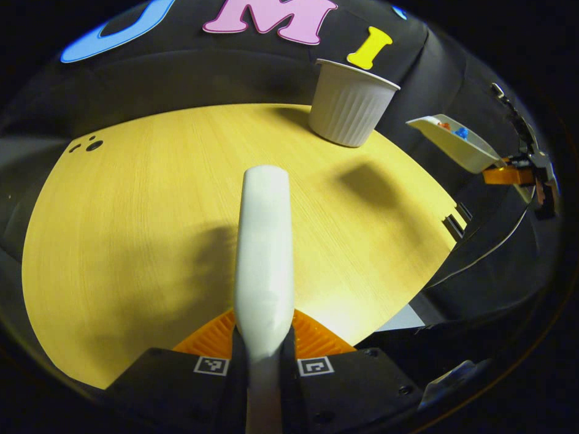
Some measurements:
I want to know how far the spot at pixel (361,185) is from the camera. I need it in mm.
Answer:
370 millimetres
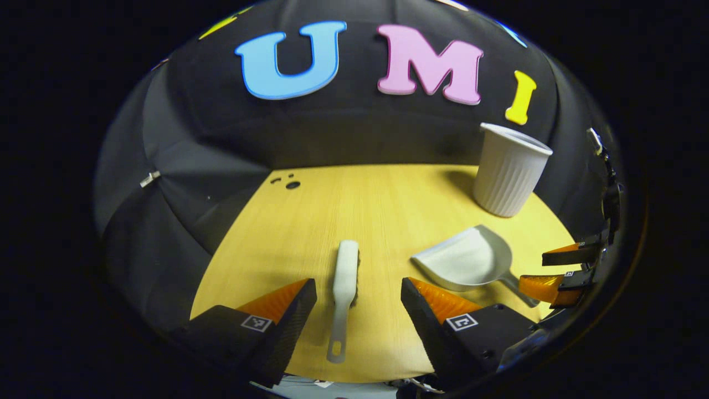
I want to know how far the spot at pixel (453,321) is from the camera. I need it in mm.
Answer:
61 millimetres
